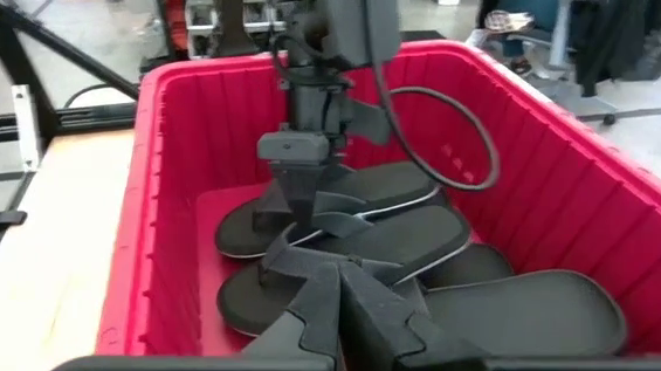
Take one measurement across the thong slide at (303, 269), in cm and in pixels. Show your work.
Physical size ≈ 28.7 cm
Opposite edges: (218, 300), (459, 214)
Size in pixels = √((459 - 218)² + (300 - 214)²) = 256 px
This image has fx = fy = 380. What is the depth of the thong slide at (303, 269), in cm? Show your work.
Distance from the camera = focal length × physical size / size in pixels = 380 × 28.7 / 256 = 42.6 cm
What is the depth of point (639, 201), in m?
0.313
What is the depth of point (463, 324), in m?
0.319
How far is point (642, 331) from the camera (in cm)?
31.7
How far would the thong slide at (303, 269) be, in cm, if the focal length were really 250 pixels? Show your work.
Distance from the camera = focal length × physical size / size in pixels = 250 × 28.7 / 256 = 28.0 cm
